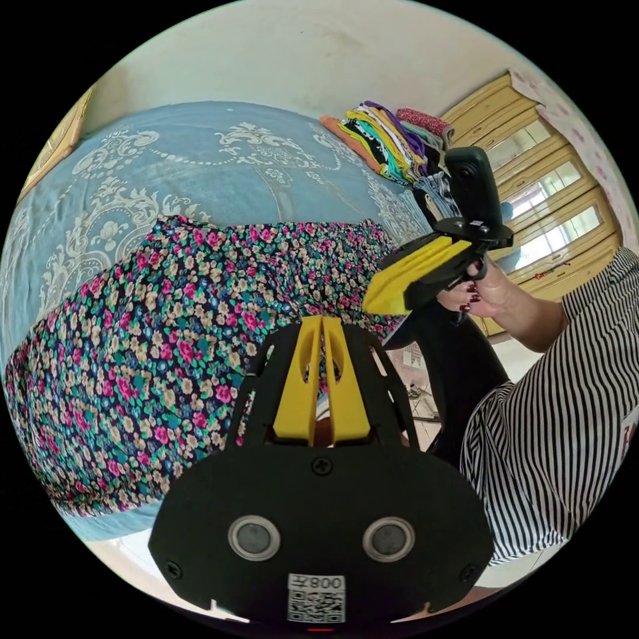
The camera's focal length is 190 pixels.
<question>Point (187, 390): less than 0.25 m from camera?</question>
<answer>Yes</answer>
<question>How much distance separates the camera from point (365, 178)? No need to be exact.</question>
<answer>0.55 m</answer>
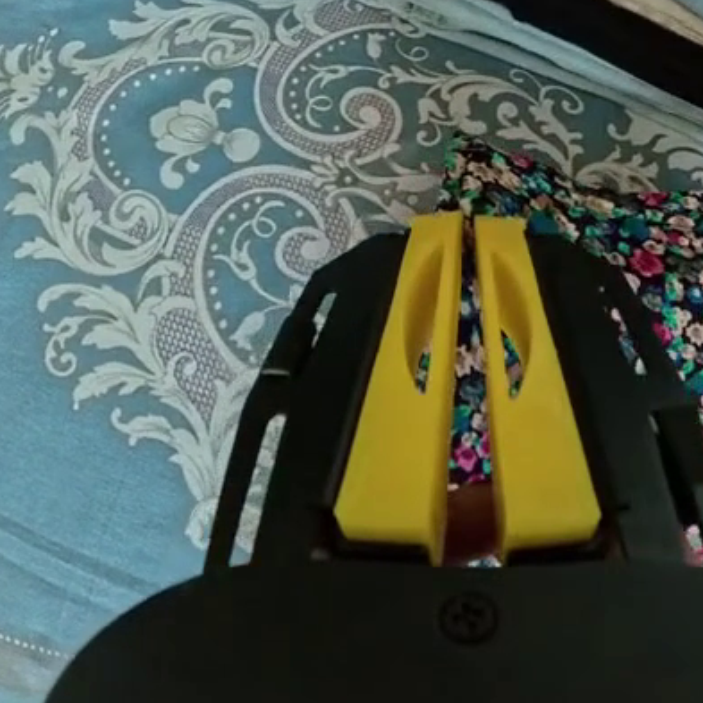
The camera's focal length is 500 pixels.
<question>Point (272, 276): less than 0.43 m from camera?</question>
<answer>Yes</answer>
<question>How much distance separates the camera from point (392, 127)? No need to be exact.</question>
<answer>0.25 m</answer>
